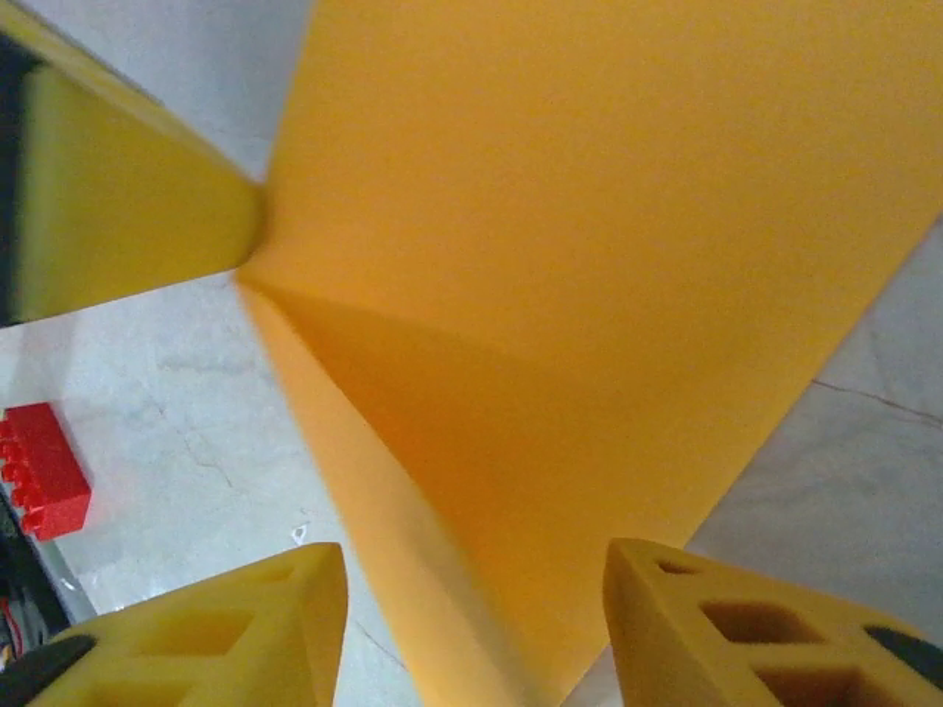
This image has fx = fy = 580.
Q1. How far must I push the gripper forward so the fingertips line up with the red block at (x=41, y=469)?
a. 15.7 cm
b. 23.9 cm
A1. a. 15.7 cm

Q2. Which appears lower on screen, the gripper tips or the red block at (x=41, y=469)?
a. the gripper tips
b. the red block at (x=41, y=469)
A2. a. the gripper tips

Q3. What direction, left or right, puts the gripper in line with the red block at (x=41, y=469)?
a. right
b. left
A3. b. left

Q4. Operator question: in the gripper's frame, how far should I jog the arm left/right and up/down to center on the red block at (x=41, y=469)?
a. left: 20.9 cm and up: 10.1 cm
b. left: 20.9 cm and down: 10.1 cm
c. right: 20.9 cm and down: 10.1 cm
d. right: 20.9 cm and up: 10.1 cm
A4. b. left: 20.9 cm and down: 10.1 cm

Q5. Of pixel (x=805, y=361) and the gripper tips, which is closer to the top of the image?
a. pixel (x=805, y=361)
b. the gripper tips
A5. a. pixel (x=805, y=361)

